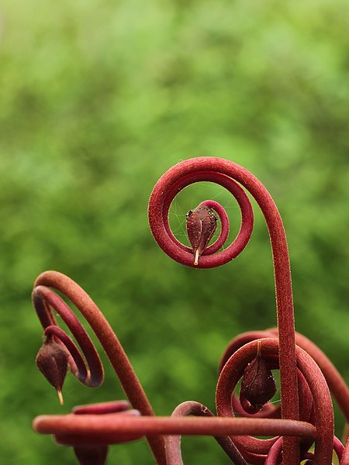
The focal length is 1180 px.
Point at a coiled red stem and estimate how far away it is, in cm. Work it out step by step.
Location: (277, 241)
Opposite edges: (193, 160), (298, 459)
Apparent span = √((298 - 193)² + (459 - 160)²) = 317 px
Physical span ≈ 3.9 cm
Depth = focal length × physical span / apparent span = 1180 × 3.9 / 317 = 14.5 cm
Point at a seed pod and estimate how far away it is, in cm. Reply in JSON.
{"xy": [257, 384], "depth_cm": 14.8}
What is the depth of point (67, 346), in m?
0.156
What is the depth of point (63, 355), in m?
0.152
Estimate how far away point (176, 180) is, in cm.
14.7
